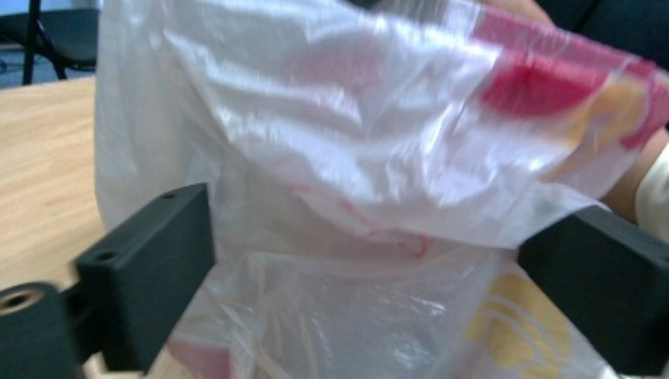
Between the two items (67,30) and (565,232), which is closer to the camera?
(565,232)

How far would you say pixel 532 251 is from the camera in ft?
0.30

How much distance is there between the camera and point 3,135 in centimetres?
39.2

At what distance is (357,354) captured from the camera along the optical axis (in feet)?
0.38

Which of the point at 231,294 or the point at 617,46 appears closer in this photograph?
the point at 231,294

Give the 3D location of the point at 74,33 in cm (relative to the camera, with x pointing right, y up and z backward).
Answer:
(-78.7, 47.3, -103.0)

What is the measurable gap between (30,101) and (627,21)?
4.715 feet

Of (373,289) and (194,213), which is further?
(373,289)

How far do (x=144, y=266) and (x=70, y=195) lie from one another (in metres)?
0.37

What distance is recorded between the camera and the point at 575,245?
0.08 meters

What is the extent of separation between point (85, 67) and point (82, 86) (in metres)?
0.59

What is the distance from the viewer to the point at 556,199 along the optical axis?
81 mm

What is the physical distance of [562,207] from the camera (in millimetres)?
80

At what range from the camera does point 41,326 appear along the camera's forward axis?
0.159ft

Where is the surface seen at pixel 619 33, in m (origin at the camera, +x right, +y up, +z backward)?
(0.860, 0.472, -1.029)

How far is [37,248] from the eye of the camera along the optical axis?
11.50 inches
